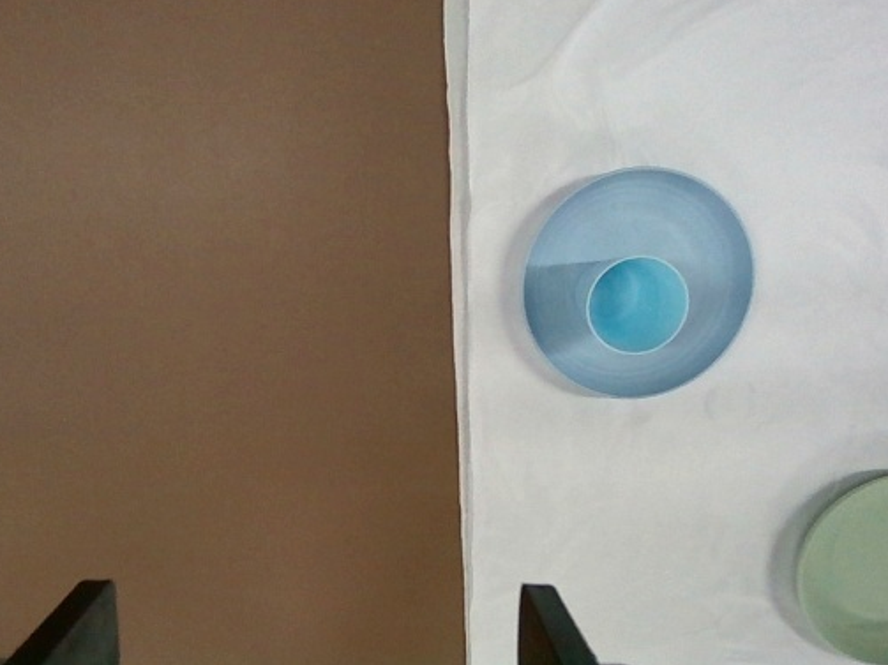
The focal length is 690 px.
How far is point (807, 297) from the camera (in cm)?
59.8
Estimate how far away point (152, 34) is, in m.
0.575
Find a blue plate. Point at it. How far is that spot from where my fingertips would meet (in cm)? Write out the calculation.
Where the fingertips would meet: at (317, 624), depth ~ 16.4 cm
Blue plate: at (655, 212), depth ~ 58.3 cm
Forward = object depth - fingertip depth = 58.3 - 16.4 = 41.9 cm
Right of the fingertips ~ 26.3 cm
Down from the fingertips ~ -19.3 cm
Distance = sqrt(forward**2 + right**2 + down**2) = sqrt(41.9**2 + 26.3**2 + (-19.3)**2) = 53.1 cm
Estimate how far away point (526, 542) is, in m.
0.649
